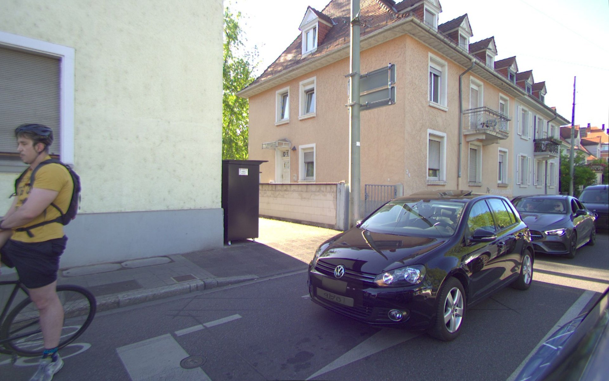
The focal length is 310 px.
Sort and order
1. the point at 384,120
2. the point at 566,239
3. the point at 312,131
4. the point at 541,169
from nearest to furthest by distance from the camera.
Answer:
the point at 566,239, the point at 384,120, the point at 312,131, the point at 541,169

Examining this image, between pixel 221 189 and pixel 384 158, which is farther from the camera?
pixel 384 158

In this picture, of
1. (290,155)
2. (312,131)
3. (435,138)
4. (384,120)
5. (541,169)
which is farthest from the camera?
(541,169)

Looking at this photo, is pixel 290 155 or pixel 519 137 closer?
pixel 290 155

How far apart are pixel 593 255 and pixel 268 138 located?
1547 cm

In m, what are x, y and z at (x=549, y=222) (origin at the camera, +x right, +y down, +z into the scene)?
(5.66, 0.77, 7.17)

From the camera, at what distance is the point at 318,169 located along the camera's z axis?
15.8m

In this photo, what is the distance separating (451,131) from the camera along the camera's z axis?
14.5 m

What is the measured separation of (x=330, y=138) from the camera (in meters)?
15.2

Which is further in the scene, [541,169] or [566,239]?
[541,169]

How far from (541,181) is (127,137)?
29.4 metres

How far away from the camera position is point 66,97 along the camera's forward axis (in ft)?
17.6

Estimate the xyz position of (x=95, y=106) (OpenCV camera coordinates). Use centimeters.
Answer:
(-366, -138, 564)

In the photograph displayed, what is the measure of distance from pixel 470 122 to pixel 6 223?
1745 centimetres

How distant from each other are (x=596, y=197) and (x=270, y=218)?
44.7ft

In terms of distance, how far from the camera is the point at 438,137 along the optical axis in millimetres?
14107

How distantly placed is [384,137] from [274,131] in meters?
7.81

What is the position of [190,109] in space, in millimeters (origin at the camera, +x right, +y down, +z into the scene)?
(-2357, -1600, 6761)

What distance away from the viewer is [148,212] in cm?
618

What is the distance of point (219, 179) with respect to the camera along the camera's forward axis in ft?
23.6

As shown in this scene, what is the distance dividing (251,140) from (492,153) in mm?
14367

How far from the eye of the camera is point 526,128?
22287 mm

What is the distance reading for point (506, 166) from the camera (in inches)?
777
